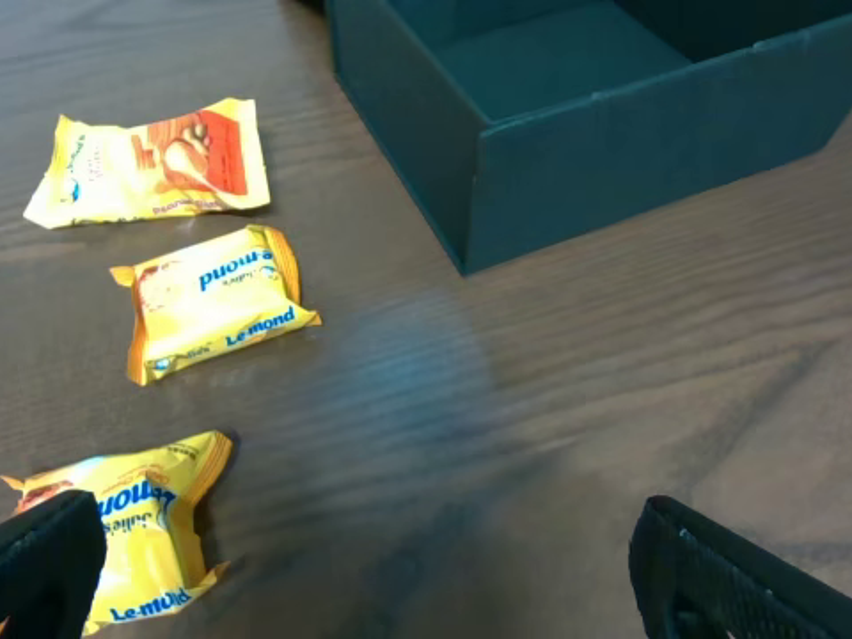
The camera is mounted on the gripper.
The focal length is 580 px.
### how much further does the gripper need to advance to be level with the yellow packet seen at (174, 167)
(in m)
0.21 m

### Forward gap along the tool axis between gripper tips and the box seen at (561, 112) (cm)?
14 cm

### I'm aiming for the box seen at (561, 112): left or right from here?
right

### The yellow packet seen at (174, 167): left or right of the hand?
left

